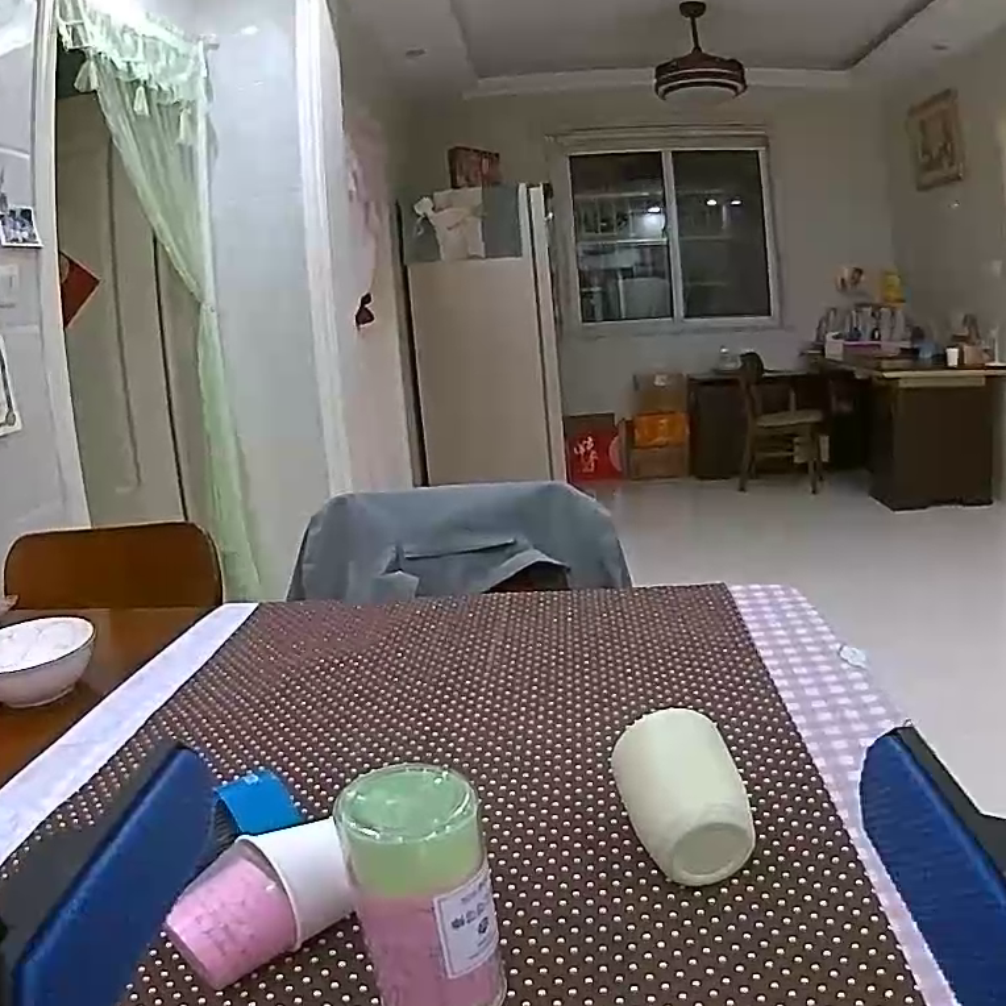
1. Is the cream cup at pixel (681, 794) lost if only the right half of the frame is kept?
no
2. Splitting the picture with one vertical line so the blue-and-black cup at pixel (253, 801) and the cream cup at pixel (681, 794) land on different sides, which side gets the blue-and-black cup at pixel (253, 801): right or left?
left
